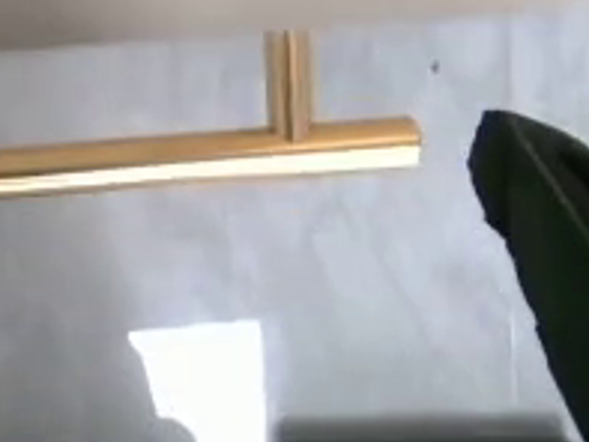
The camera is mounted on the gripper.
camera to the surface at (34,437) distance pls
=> The surface at (34,437) sits about 688 millimeters away.
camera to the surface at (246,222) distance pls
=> The surface at (246,222) sits about 685 millimeters away.
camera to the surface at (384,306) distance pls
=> The surface at (384,306) sits about 726 millimeters away.
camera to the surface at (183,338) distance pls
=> The surface at (183,338) sits about 693 millimeters away.
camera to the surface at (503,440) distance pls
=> The surface at (503,440) sits about 756 millimeters away.
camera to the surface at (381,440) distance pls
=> The surface at (381,440) sits about 742 millimeters away.
